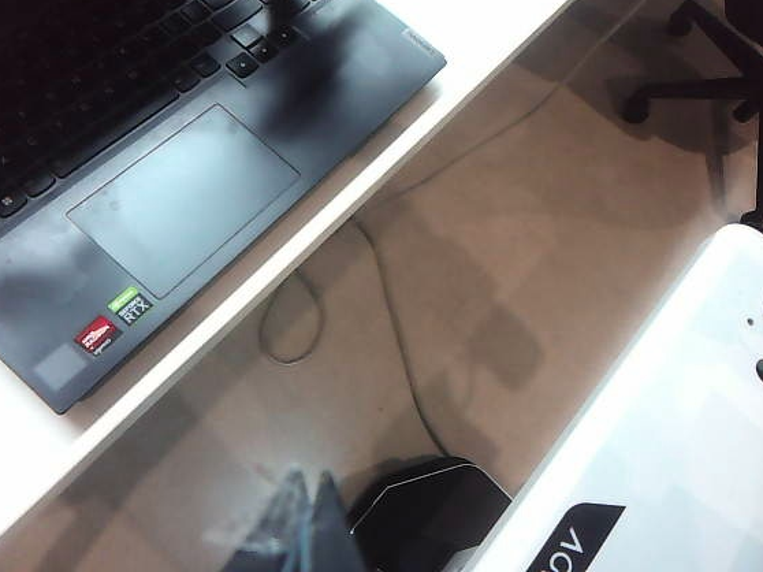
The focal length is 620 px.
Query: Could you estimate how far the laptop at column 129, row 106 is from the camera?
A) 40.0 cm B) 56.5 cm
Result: A) 40.0 cm
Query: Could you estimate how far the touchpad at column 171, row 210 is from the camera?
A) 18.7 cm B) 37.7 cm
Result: B) 37.7 cm
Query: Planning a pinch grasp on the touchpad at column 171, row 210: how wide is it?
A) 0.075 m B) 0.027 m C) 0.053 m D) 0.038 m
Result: A) 0.075 m
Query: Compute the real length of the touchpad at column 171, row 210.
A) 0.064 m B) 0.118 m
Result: B) 0.118 m
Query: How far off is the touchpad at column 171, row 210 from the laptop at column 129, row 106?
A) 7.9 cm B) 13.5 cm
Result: A) 7.9 cm
